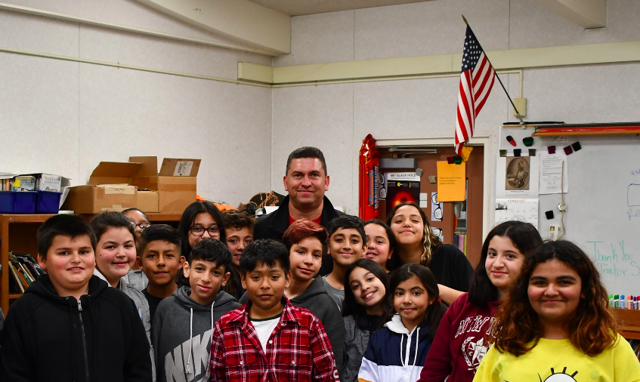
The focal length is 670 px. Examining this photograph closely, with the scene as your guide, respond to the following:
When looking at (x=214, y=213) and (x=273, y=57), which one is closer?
(x=214, y=213)

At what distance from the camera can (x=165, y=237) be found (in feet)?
9.55

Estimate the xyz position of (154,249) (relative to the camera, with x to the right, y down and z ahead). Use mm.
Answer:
(-714, 253, 2879)

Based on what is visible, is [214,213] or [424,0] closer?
[214,213]

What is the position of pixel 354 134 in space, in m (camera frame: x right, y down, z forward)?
(0.35, -0.58, 6.75)

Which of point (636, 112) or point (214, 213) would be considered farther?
point (636, 112)

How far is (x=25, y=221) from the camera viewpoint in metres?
4.45

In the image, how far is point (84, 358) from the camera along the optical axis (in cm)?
220

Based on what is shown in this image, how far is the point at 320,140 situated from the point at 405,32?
138 cm

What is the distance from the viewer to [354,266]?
9.12 ft

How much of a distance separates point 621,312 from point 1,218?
422cm

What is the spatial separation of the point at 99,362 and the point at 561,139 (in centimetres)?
464

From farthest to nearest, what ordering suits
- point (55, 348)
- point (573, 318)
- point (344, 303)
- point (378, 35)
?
point (378, 35) > point (344, 303) > point (55, 348) > point (573, 318)

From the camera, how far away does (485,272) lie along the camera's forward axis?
7.20 ft

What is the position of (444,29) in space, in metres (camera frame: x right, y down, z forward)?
(1.18, -1.52, 6.29)

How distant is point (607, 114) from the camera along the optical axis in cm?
562

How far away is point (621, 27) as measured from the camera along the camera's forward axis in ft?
18.3

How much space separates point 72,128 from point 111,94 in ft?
1.55

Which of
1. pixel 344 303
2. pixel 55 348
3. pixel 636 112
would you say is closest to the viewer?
pixel 55 348

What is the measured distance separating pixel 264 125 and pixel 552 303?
5.50 metres

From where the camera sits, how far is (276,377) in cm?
234

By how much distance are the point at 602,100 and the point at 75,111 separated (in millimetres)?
4391

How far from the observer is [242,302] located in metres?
2.72
